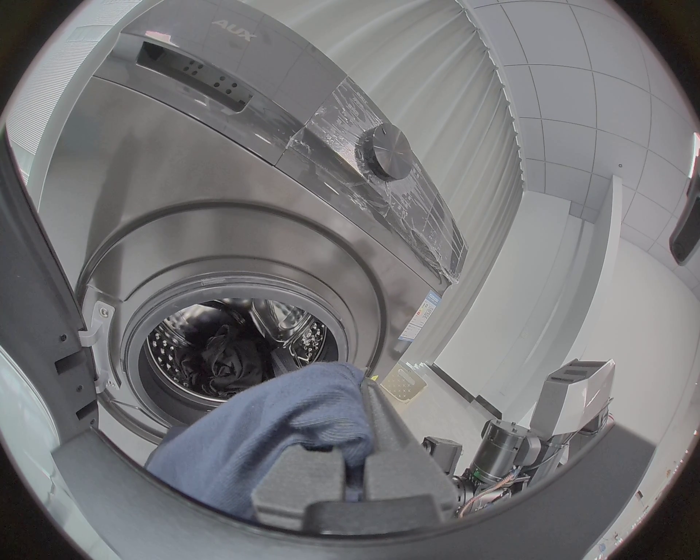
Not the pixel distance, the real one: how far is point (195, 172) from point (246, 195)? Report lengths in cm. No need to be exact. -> Looks like 5 cm.
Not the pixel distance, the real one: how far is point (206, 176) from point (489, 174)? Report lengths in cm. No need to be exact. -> Looks like 190 cm.
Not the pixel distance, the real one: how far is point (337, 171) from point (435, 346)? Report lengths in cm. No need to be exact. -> Looks like 238 cm.
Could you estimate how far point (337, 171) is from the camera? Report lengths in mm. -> It's 158 mm away.
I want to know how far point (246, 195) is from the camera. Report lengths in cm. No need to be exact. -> About 13 cm from the camera.
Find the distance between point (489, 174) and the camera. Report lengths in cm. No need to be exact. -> 124 cm from the camera.
